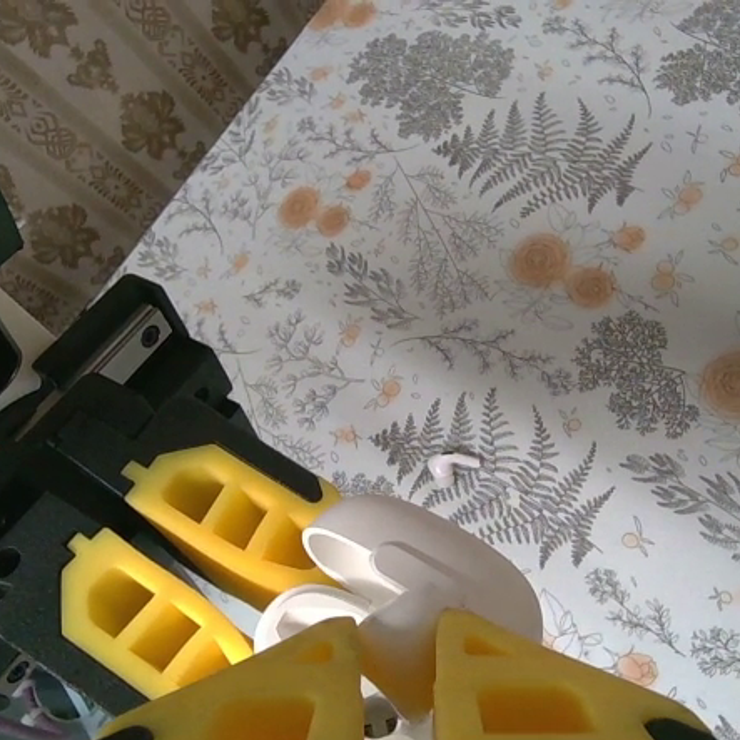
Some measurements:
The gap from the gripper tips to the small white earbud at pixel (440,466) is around 306 mm.
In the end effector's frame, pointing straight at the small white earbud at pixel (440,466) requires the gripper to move down.
